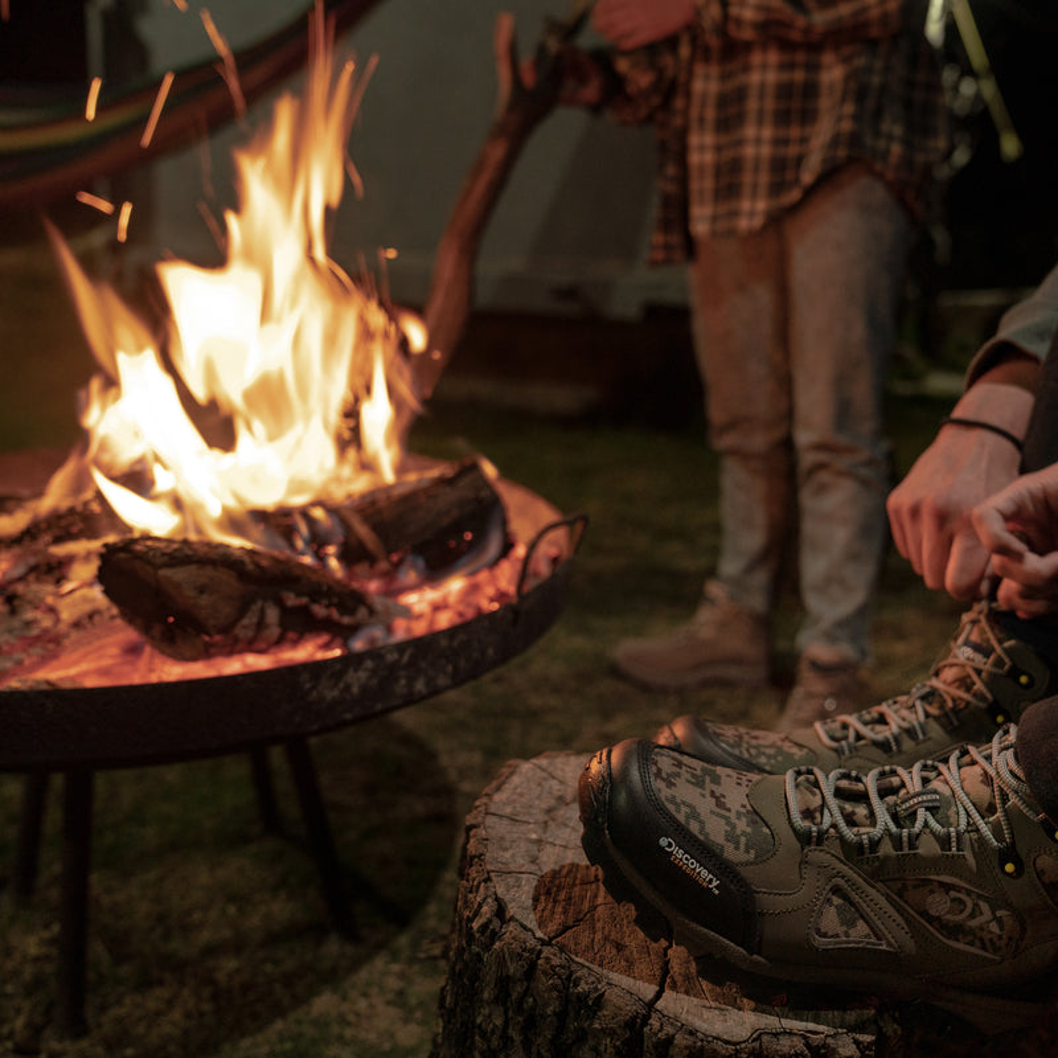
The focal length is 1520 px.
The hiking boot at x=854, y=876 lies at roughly 1.0 m from the camera.
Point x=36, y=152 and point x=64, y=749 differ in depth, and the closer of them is point x=64, y=749.
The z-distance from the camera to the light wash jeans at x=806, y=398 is 1.9 m.
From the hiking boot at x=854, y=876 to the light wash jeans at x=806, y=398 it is 1.0 m.
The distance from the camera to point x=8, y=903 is 1.4 m.
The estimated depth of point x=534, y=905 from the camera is 1.0 m.
